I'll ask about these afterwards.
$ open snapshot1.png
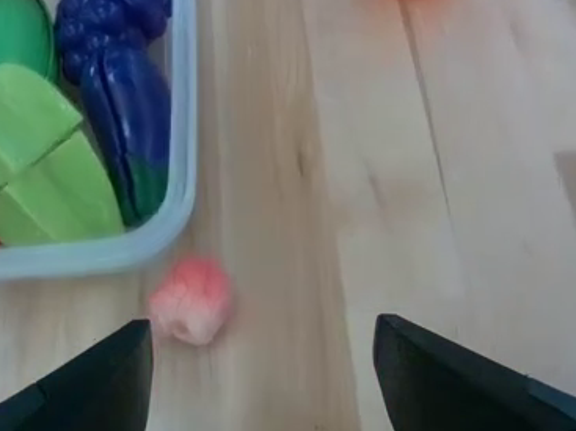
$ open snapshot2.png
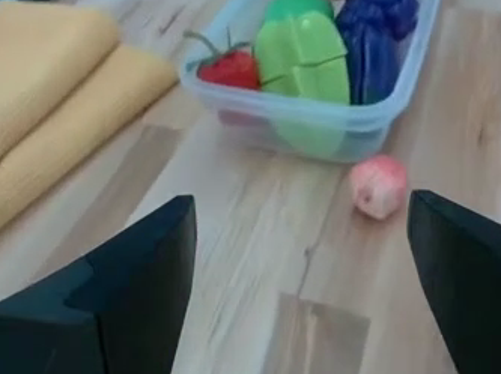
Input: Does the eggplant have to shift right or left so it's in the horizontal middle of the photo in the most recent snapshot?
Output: left
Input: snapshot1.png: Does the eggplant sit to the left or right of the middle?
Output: left
